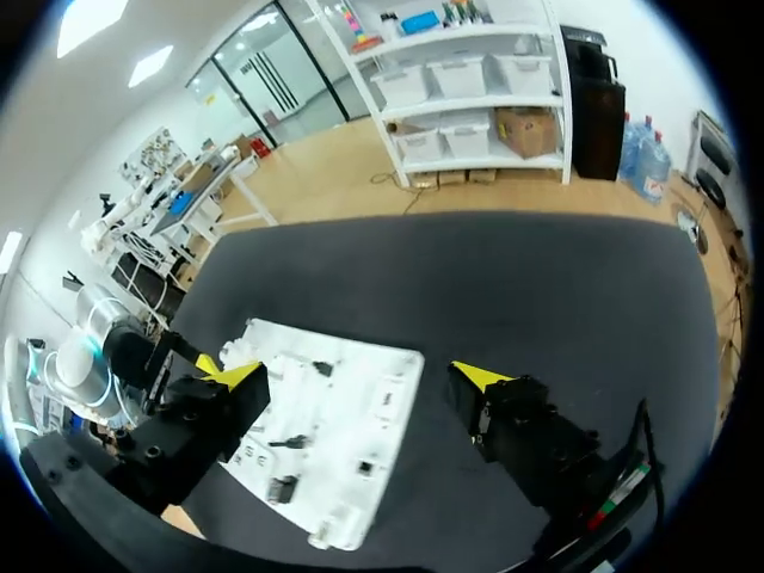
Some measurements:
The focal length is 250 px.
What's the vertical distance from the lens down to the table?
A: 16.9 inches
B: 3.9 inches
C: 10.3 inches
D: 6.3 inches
C
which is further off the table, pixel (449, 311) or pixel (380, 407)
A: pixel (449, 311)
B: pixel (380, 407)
B
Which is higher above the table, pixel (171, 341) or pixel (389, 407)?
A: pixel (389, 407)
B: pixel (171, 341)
B
